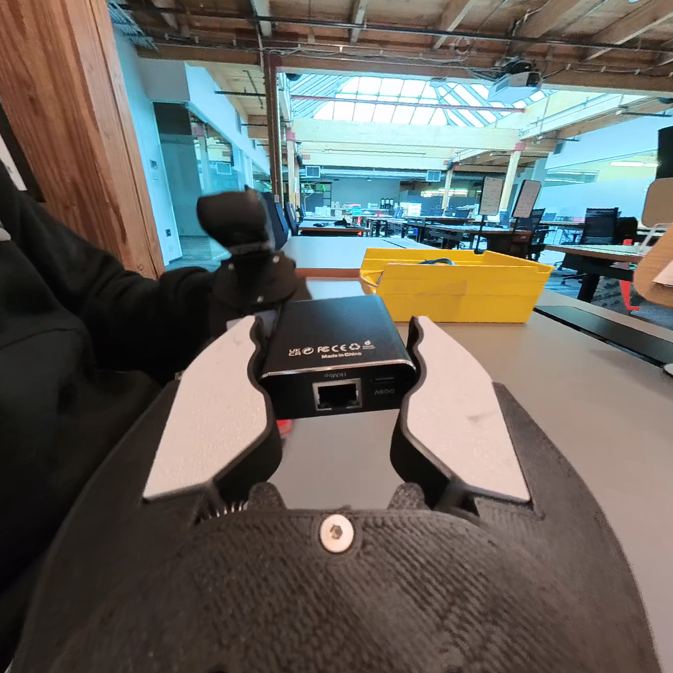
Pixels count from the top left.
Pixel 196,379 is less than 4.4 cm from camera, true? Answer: No.
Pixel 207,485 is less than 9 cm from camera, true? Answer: Yes.
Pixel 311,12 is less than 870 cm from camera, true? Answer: Yes.
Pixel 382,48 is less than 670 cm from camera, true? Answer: Yes.
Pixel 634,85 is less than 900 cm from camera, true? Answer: Yes.
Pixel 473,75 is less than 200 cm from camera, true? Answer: No.
